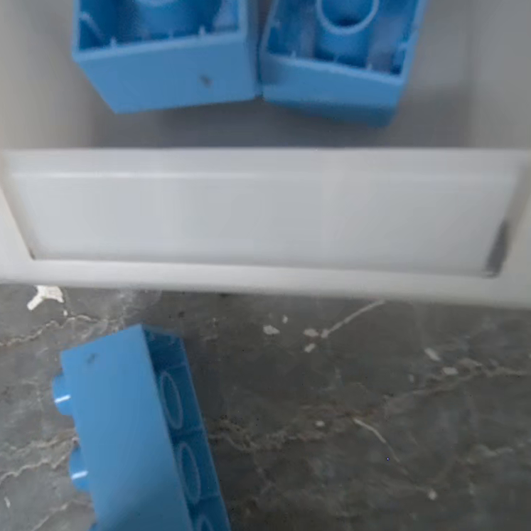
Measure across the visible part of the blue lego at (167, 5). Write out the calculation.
Actual size ≈ 3.2 cm
Edges: (75, 5), (256, 5)
Apparent size = 256 - 75 = 181 px
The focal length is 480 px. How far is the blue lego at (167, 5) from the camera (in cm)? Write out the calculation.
Depth = focal length · actual size / apparent size = 480 · 3.2 / 181 = 8.5 cm
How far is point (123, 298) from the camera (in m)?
0.133
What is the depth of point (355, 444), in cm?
11.9
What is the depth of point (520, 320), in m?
0.114
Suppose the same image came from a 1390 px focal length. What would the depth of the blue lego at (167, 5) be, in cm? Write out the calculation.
Depth = focal length · actual size / apparent size = 1390 · 3.2 / 181 = 24.6 cm
